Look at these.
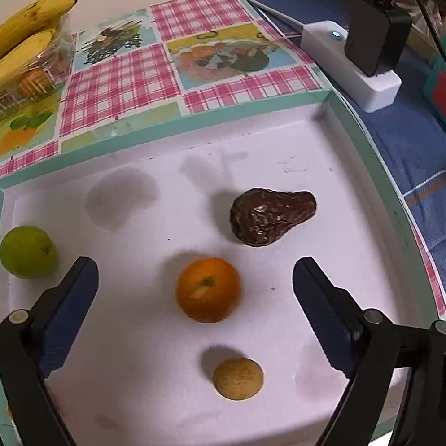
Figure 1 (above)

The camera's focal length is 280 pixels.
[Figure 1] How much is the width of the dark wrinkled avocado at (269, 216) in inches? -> 1.2 in
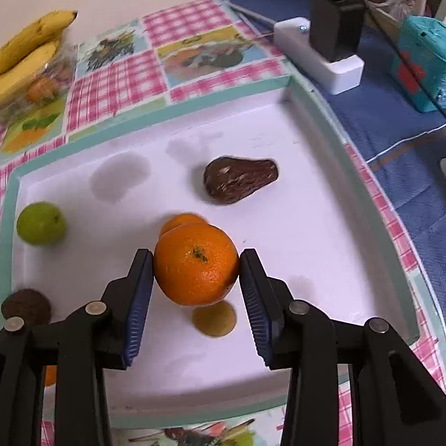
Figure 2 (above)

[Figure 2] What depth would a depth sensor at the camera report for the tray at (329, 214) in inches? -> 7.2 in
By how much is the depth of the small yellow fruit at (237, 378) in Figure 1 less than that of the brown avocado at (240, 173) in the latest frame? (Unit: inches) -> 2.6 in
